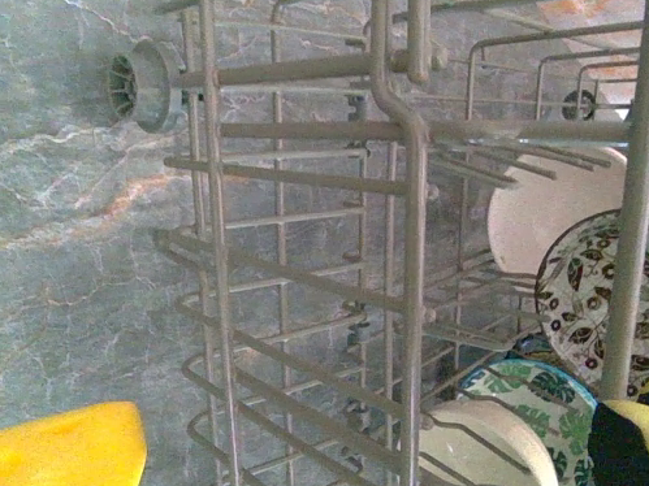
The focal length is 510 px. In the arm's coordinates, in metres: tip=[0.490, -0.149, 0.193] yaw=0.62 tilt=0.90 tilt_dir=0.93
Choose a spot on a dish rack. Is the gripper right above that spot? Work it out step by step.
Dish rack: pixel (328, 338)
Spot straight below the gripper: (36, 274)
Offset right in the image ≈ 0.161 m
Offset up in the image ≈ -0.079 m
Image right, in the arm's axes = (cos(yaw), sin(yaw)) = (cos(0.62), sin(0.62)) = (0.814, 0.581)
Image up, in the arm's axes = (-sin(yaw), cos(yaw)) = (-0.581, 0.814)
Move = offset right · image right + offset up · image up = 0.161 · (0.814, 0.581) + (-0.079) · (-0.581, 0.814) = (0.177, 0.029) m
Goal = tip + move = (0.490, -0.149) + (0.177, 0.029) = (0.667, -0.120) m
Distance to move = √(0.177² + 0.029²) = 0.179 m
Lined up (within 0.02 m)? 0.179 ≥ 0.02, so no
